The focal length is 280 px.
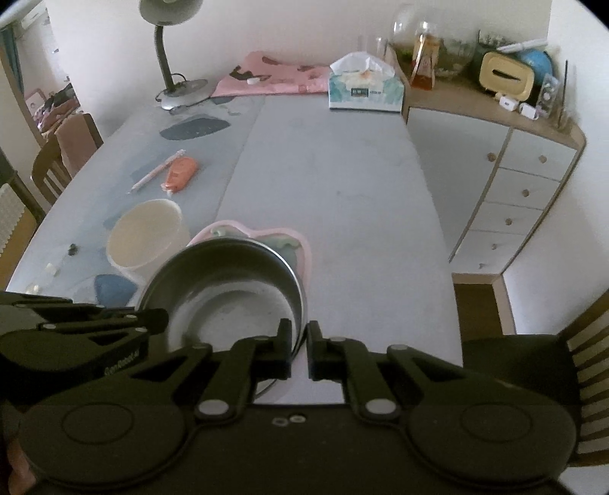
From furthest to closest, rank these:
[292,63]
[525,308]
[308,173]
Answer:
[525,308] → [292,63] → [308,173]

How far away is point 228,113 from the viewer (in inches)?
23.56

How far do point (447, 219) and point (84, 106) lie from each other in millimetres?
1557

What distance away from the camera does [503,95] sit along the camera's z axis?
549mm

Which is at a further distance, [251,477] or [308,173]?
[308,173]

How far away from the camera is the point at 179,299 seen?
19.6 cm

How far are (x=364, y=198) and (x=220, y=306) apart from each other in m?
0.27

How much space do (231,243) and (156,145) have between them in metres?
0.52

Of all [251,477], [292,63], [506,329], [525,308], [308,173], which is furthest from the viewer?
[506,329]

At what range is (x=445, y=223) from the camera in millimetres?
838

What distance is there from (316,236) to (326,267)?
0.156 feet

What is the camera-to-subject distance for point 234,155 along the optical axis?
484mm

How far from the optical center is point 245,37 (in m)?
0.70

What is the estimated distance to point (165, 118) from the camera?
2.095 feet

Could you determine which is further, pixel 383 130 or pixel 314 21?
pixel 314 21

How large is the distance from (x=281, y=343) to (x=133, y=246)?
1.105 feet

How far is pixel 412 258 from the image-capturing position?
0.33 meters

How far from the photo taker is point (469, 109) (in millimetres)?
533

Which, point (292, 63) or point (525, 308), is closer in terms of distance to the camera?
point (292, 63)

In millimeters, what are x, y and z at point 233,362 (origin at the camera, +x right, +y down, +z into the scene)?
(-20, 30, 79)

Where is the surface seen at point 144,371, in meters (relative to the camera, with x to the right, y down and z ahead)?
(-0.045, 0.033, 0.069)

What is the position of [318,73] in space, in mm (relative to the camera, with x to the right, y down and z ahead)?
(55, -519, 671)

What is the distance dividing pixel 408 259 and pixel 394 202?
10.0cm
